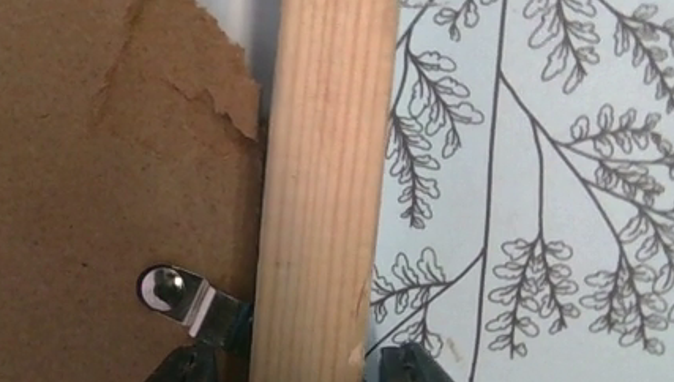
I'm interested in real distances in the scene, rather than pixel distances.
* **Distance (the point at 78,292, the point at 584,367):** 79 mm
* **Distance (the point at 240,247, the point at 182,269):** 10 mm
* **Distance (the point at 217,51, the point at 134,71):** 13 mm
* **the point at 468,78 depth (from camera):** 101 mm
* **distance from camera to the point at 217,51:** 99 mm
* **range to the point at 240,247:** 104 mm
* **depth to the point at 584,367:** 110 mm
